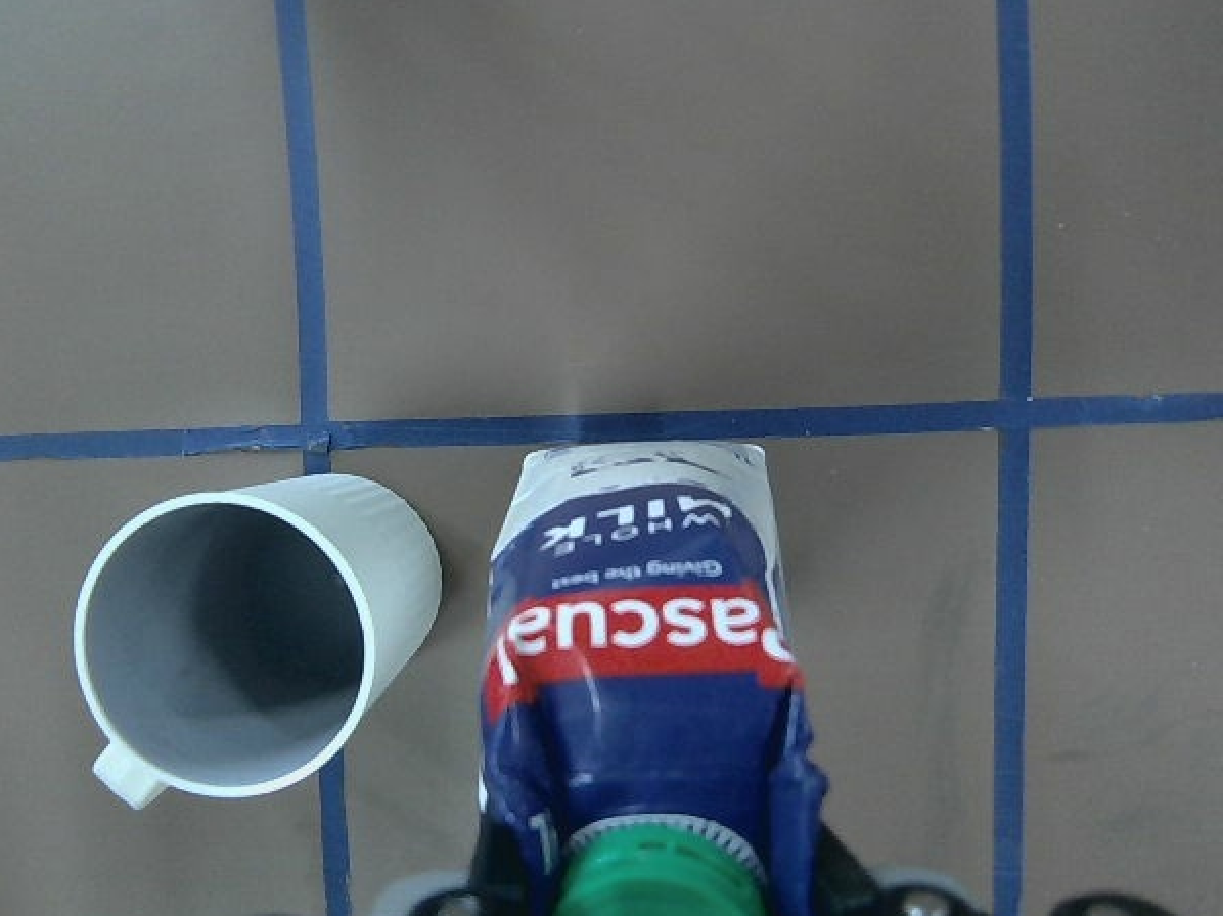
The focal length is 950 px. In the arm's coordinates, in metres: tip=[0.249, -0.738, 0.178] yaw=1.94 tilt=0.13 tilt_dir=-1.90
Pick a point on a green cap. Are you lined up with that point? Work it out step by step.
Green cap: at (661, 902)
Going straight down, the gripper lands at: (642, 824)
Gap right in the picture ≈ 0.004 m
Gap up in the picture ≈ 0.006 m (measured in the arm's xy plane; from this camera angle, the point appears below the landing spot)
Picture right, in the arm's axes = (cos(yaw), sin(yaw)) = (cos(1.94), sin(1.94)) = (-0.361, 0.933)
Picture up, in the arm's axes = (-sin(yaw), cos(yaw)) = (-0.933, -0.361)
Move = gap right · picture right + gap up · picture up = 0.004 · (-0.361, 0.933) + 0.006 · (-0.933, -0.361) = (-0.007, 0.002) m
New position = tip + move = (0.249, -0.738) + (-0.007, 0.002) = (0.242, -0.736) m
Distance to move = √((-0.007)² + 0.002²) = 0.007 m
Lined up (within 0.02 m)? 0.007 < 0.02, so yes
